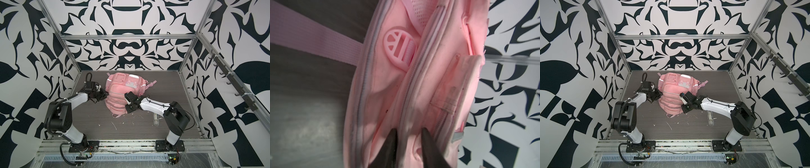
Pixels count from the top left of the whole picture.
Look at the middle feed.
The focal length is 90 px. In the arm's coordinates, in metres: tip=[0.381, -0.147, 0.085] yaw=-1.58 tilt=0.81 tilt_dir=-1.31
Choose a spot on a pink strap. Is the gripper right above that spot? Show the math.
Pink strap: at (313, 36)
Going straight down, the gripper lands at: (407, 135)
Offset right in the image ≈ -0.048 m
Offset up in the image ≈ 0.088 m
Image right, in the arm's axes = (cos(yaw), sin(yaw)) = (cos(-1.58), sin(-1.58)) = (-0.009, -1.000)
Image up, in the arm's axes = (-sin(yaw), cos(yaw)) = (1.000, -0.009)
Move = offset right · image right + offset up · image up = -0.048 · (-0.009, -1.000) + 0.088 · (1.000, -0.009) = (0.088, 0.047) m
Target = tip + move = (0.381, -0.147) + (0.088, 0.047) = (0.469, -0.100) m
Length of the move = √(0.088² + 0.047²) = 0.100 m
Lined up (within 0.02 m)? 0.100 ≥ 0.02, so no
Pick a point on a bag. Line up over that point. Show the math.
Bag: at (430, 72)
Going straight down, the gripper lands at: (407, 135)
Offset right in the image ≈ 0.024 m
Offset up in the image ≈ 0.057 m
Image right, in the arm's axes = (cos(yaw), sin(yaw)) = (cos(-1.58), sin(-1.58)) = (-0.009, -1.000)
Image up, in the arm's axes = (-sin(yaw), cos(yaw)) = (1.000, -0.009)
Move = offset right · image right + offset up · image up = 0.024 · (-0.009, -1.000) + 0.057 · (1.000, -0.009) = (0.057, -0.025) m
Target = tip + move = (0.381, -0.147) + (0.057, -0.025) = (0.438, -0.172) m
Length of the move = √(0.057² + (-0.025)²) = 0.062 m
Lined up to begin with (within 0.02 m)? 0.062 ≥ 0.02, so no
